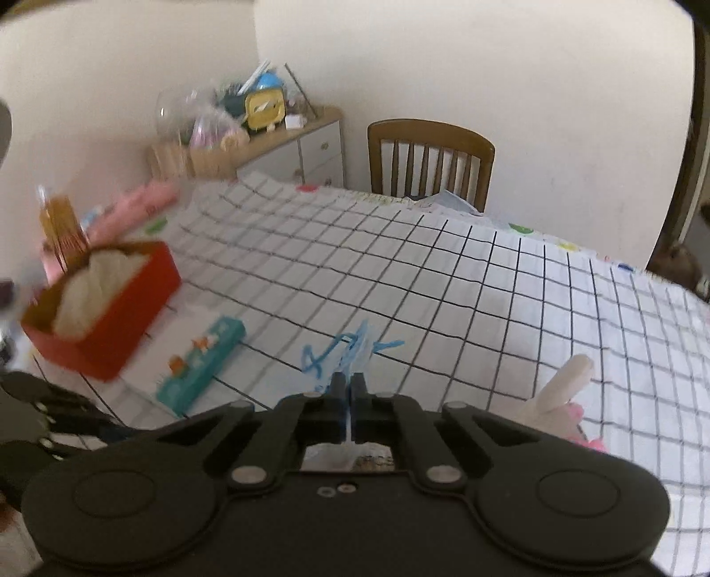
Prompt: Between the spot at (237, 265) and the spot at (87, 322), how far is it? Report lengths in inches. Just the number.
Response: 8.4

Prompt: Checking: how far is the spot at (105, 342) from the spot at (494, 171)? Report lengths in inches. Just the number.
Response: 46.3

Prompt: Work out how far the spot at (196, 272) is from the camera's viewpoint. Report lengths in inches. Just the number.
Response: 16.6

